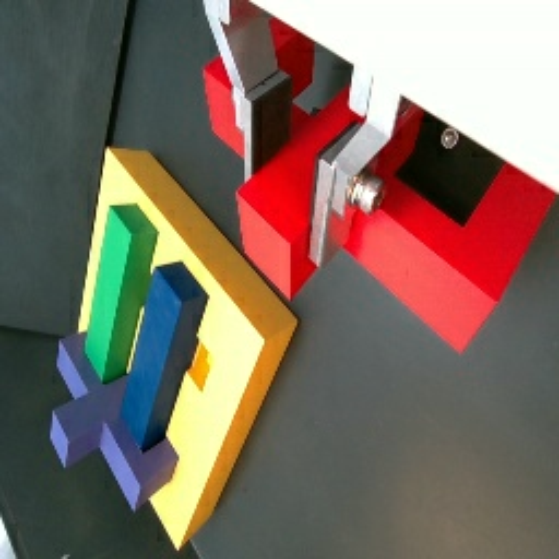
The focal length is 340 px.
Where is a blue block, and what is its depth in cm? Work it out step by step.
Pixel: (173, 311)
Opposite edges: (137, 350), (190, 362)
Apparent size = √((190 - 137)² + (362 - 350)²) = 54 px
Physical size ≈ 4.7 cm
Distance = focal length × physical size / apparent size = 340 × 4.7 / 54 = 29.6 cm
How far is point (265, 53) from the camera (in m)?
0.14
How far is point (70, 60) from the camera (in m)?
0.38
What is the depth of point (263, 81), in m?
0.14
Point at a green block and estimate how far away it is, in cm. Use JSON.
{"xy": [129, 241], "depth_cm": 29.5}
